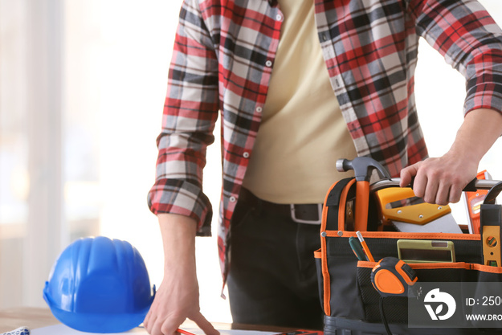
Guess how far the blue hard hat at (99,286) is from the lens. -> Measured from the camera, the blue hard hat at (99,286) is 195.9 centimeters away.
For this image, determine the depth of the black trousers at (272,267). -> From the lens, the black trousers at (272,267) is about 221.8 centimeters away.
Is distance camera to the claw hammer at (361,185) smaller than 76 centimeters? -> no
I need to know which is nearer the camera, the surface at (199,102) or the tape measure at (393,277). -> Looking at the surface at (199,102) and the tape measure at (393,277), what sits nearer the lens is the tape measure at (393,277).
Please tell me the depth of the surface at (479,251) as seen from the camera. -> Measured from the camera, the surface at (479,251) is 163.0 centimeters away.
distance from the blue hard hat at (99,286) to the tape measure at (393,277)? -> The vector from the blue hard hat at (99,286) to the tape measure at (393,277) has a length of 72.4 centimeters.
